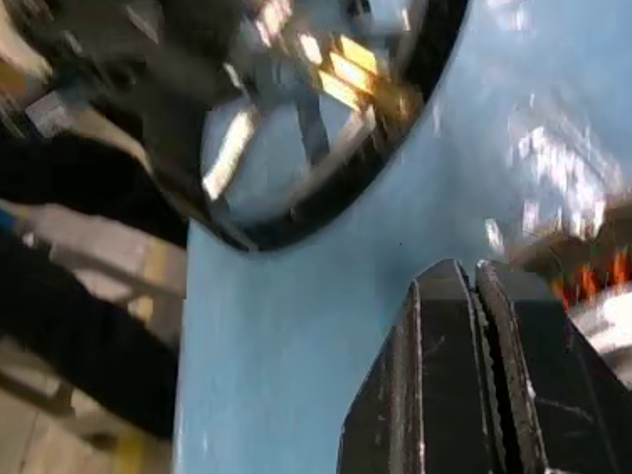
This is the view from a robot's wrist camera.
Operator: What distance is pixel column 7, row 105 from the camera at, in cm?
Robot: 15.0 cm
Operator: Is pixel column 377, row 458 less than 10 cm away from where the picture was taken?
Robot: yes
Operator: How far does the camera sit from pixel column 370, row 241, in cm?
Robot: 20.2 cm
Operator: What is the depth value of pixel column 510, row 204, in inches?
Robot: 6.9 in
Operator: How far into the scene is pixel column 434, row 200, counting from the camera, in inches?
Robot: 7.7 in
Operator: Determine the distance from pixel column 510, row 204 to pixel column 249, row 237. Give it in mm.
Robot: 81 mm
